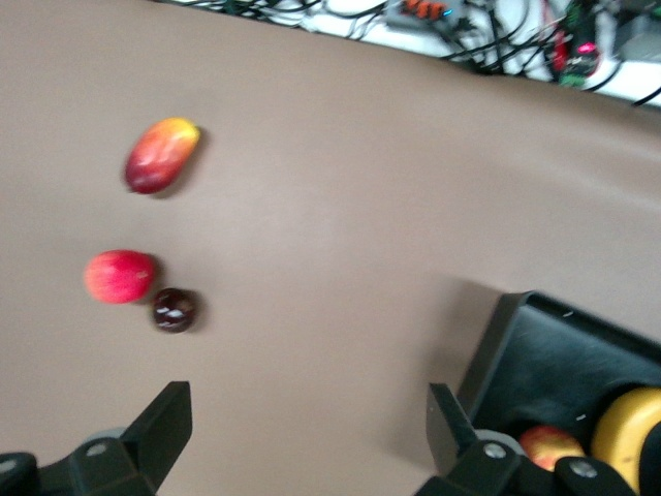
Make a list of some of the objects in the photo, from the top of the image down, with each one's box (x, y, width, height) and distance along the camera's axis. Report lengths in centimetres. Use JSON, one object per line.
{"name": "pink red fruit", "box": [84, 250, 71, 54], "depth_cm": 50.8}
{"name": "black plastic tray", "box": [458, 292, 203, 161], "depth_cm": 50.7}
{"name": "yellow banana", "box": [592, 388, 69, 106], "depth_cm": 45.4}

